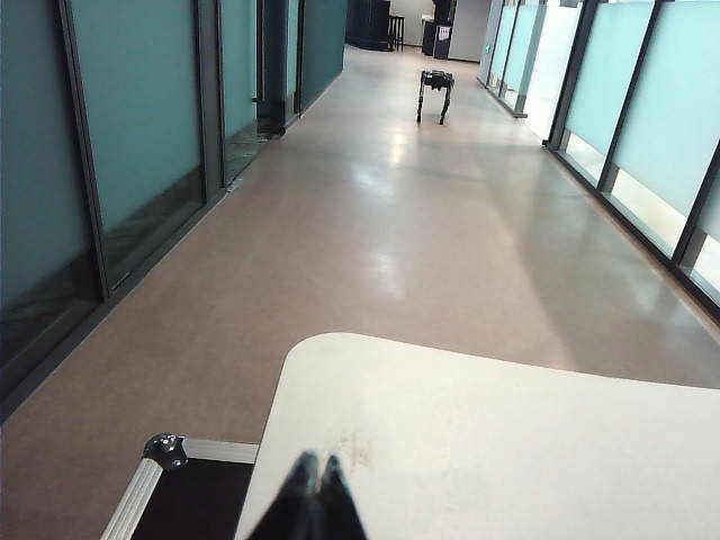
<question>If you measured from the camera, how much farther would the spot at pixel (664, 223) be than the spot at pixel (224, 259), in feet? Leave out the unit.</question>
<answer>1.6</answer>
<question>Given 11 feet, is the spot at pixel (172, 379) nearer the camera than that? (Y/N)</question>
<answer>Y.</answer>
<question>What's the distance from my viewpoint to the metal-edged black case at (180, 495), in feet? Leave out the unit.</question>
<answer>1.8</answer>
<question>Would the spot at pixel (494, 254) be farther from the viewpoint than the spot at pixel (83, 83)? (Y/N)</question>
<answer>Y.</answer>
